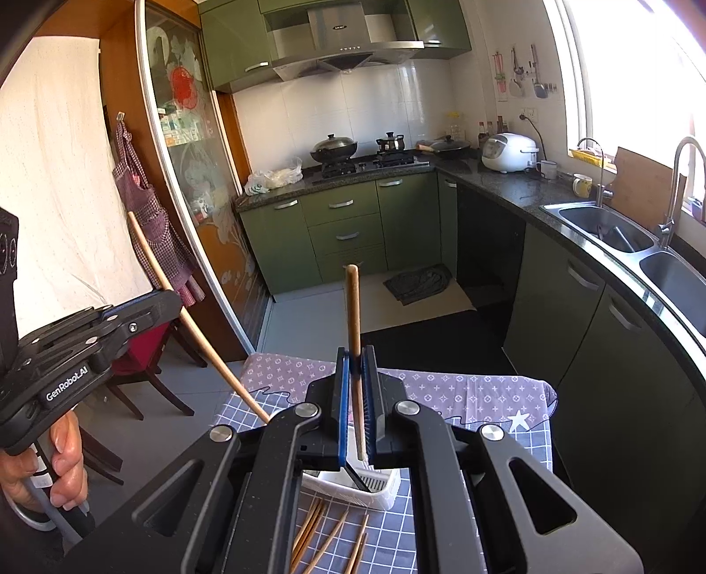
Find out if the spot at (314, 98) is farther than 300 centimeters from the camera
no
Quick check: how far is the spot at (410, 135) from the spot at (403, 166) in centimeters? Just the number.
55
Checking: how far is the spot at (403, 166) from my camera right now in centimeters? Just the number.
154
How far away does the spot at (410, 135) sit from the point where this was shot in centimeters? Just the number.
184
